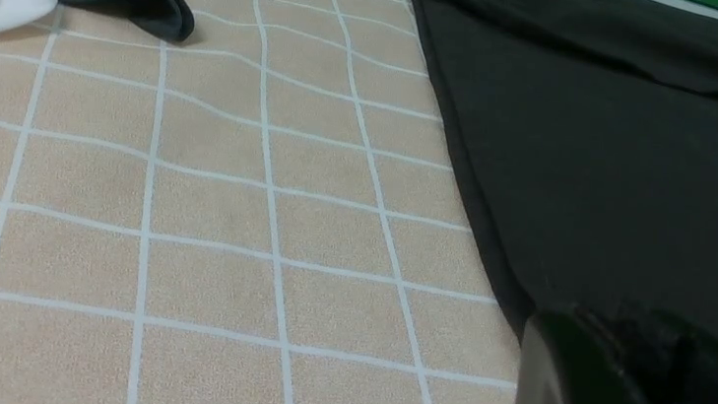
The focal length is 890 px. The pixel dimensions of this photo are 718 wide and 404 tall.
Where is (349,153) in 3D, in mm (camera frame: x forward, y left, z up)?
(385, 4, 21)

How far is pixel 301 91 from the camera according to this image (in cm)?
40.8

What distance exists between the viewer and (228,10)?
0.44m

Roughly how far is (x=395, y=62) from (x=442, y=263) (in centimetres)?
14.9

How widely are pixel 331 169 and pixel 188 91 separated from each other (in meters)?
0.07

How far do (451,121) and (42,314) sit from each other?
23.6cm

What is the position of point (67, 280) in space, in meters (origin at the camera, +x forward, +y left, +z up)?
(0.271, 0.091, -0.025)

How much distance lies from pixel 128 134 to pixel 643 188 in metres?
0.26

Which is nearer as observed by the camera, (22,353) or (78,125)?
(22,353)

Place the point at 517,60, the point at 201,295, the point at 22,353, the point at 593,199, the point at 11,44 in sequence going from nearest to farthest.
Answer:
the point at 22,353 < the point at 201,295 < the point at 11,44 < the point at 593,199 < the point at 517,60

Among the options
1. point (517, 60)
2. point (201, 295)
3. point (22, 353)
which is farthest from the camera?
point (517, 60)

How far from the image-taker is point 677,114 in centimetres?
53.7

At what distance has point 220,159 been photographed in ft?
1.14

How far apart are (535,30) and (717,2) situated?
0.23 metres

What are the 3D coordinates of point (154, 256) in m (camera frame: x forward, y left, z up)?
(0.293, 0.068, -0.018)

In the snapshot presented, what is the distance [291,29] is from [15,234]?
0.21 metres

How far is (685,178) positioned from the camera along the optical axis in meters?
0.48

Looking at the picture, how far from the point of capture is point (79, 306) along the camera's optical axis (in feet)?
0.87

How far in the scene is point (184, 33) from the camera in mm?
395

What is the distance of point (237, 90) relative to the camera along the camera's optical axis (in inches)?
15.26

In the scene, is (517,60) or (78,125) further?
(517,60)

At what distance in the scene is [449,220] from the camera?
37.6 cm

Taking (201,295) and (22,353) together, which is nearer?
(22,353)
